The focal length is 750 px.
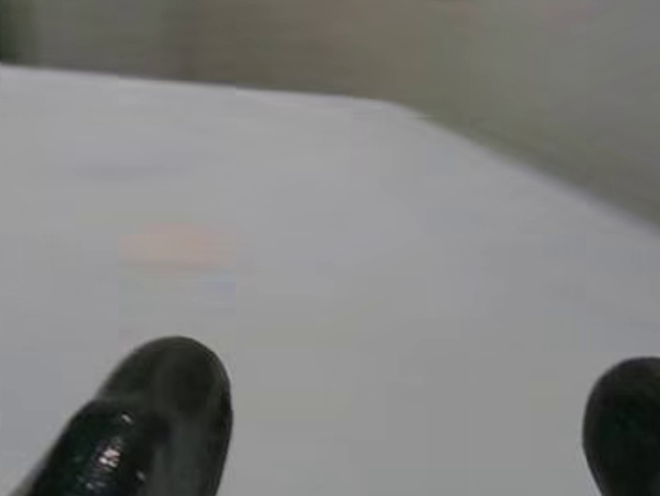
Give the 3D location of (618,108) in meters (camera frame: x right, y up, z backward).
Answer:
(0.333, 0.160, -0.861)

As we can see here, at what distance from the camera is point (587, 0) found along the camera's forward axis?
0.875 m

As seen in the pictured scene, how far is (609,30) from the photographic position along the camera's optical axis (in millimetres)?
865

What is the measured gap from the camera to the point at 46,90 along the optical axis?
876mm

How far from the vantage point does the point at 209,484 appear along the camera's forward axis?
9.2 cm

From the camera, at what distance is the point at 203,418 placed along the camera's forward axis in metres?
0.087

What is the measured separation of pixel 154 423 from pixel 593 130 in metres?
0.878

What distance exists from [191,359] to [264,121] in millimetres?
765

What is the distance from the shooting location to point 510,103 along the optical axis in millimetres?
945

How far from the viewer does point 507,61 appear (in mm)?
946

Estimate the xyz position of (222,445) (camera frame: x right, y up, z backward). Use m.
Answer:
(-0.014, -0.026, -0.098)

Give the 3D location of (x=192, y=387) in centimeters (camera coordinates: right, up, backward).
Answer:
(-1.6, -1.6, -8.6)

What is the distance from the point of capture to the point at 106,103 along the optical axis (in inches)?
34.06

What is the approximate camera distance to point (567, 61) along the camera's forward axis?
0.889 m
